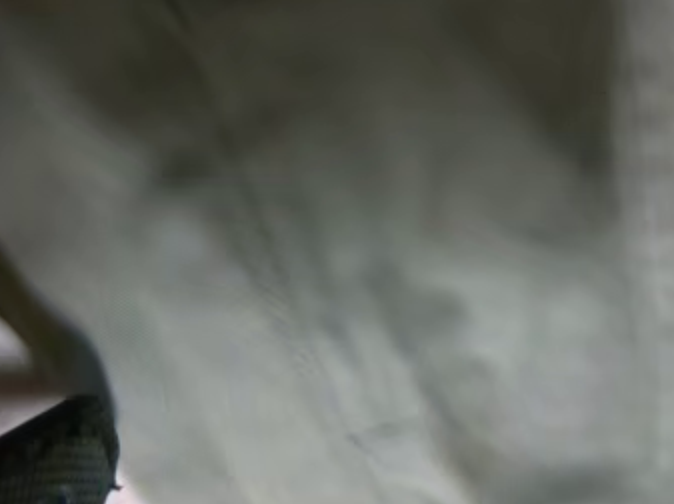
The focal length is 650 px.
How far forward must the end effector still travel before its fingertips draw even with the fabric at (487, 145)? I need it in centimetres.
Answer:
3.8 cm.
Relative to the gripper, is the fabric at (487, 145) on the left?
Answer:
No.
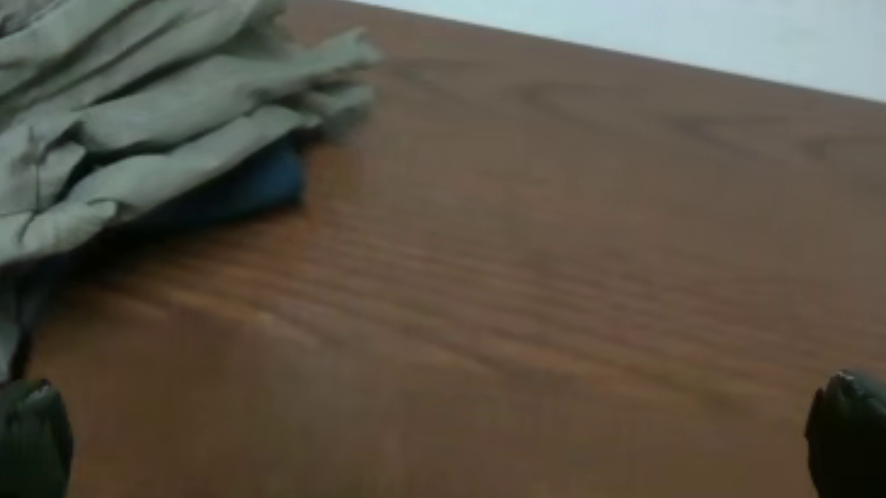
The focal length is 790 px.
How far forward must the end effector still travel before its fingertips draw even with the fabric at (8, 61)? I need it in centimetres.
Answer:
16.5 cm.
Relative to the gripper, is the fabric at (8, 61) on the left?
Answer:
Yes.
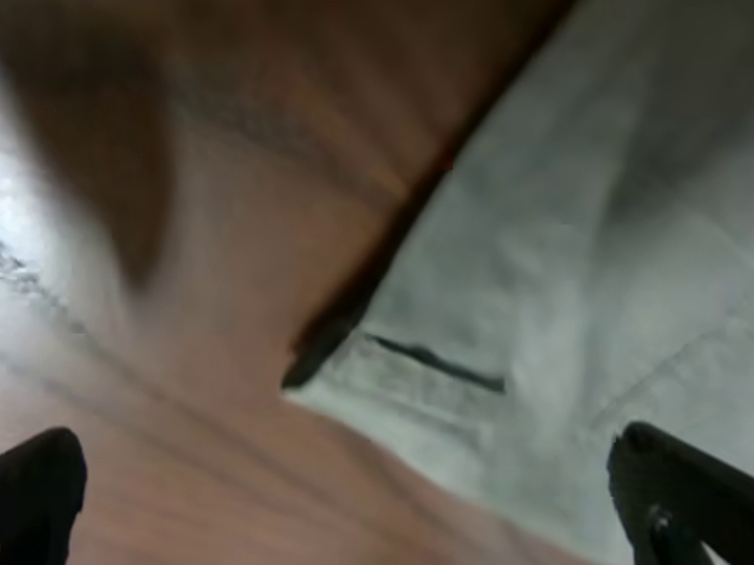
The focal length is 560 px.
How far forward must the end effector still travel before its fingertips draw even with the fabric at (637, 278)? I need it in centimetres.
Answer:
6.1 cm.
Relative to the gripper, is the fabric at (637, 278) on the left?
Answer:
No.
